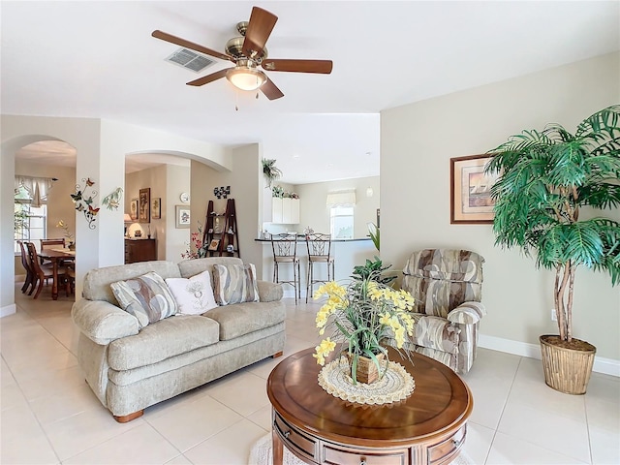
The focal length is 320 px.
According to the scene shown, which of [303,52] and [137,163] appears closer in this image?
[303,52]

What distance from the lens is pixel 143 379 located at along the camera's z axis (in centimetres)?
210

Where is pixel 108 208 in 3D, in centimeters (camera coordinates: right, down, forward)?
(-277, -33, 443)

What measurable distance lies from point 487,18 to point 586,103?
140cm

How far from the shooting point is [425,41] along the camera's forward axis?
98.7 inches

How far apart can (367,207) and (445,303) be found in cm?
642

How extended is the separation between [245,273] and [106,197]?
8.65 ft

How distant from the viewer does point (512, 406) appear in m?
2.25

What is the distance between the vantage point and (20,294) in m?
5.77

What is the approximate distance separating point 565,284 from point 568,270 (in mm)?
107

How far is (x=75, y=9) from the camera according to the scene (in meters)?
2.14

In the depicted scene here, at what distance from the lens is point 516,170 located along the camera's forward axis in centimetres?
246

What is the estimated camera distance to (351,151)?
6.38m

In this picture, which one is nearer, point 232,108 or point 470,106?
point 470,106

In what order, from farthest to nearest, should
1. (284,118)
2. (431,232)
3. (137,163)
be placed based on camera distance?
1. (137,163)
2. (284,118)
3. (431,232)

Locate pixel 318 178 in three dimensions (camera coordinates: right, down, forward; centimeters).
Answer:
(24, -160, 959)

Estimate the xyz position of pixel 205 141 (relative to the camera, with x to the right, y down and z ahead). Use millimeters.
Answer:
(-1818, -1581, 5641)

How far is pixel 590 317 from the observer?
2848 mm

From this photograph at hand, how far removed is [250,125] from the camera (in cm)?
470

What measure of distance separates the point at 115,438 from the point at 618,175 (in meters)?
3.66

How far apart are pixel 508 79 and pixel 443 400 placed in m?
3.20

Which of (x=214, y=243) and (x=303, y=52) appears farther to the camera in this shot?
(x=214, y=243)

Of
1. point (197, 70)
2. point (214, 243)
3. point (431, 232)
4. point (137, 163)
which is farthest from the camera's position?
point (137, 163)
